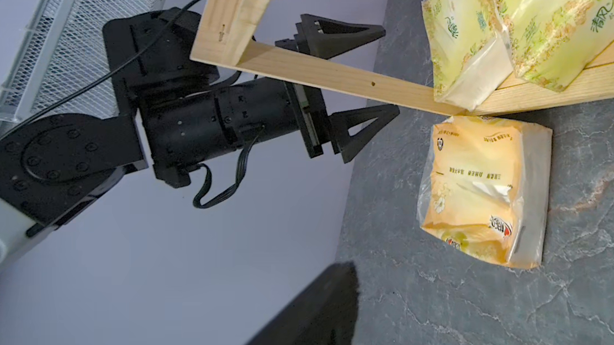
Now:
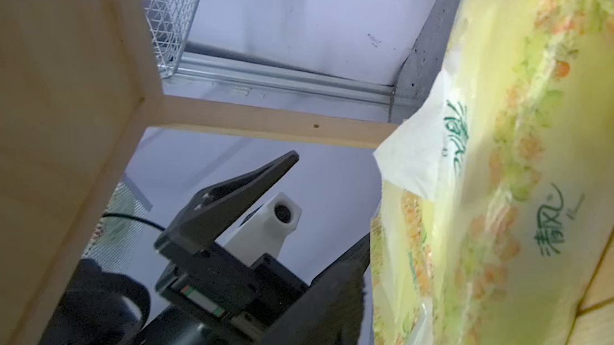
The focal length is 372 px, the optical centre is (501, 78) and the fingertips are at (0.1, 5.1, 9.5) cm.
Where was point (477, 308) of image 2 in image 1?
[554, 42]
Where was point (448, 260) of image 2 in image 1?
[540, 17]
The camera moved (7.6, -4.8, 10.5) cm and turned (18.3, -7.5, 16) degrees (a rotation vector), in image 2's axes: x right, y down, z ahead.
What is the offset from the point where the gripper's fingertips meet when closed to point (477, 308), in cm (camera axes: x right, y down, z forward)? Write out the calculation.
In image 1: (554, 42)
Lens distortion: small, but non-square pixels can throw off triangulation
Estimated depth ≈ 12.4 cm
Right of the camera ≈ -0.8 cm
Down from the camera ≈ 7.2 cm
From the fingertips = (right, down, depth) − fingertips = (-0.8, 7.2, 12.4) − (0.1, 5.1, 9.5) = (-0.9, 2.1, 2.9) cm
Between the fingers? no
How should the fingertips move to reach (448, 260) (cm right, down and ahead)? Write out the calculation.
In image 1: (540, 17)
Lens distortion: small, but non-square pixels can throw off triangulation
Estimated depth ≈ 13.5 cm
Right of the camera ≈ -1.9 cm
Down from the camera ≈ 6.2 cm
From the fingertips = (right, down, depth) − fingertips = (-1.9, 6.2, 13.5) − (0.1, 5.1, 9.5) = (-2.0, 1.1, 4.0) cm
Between the fingers? no
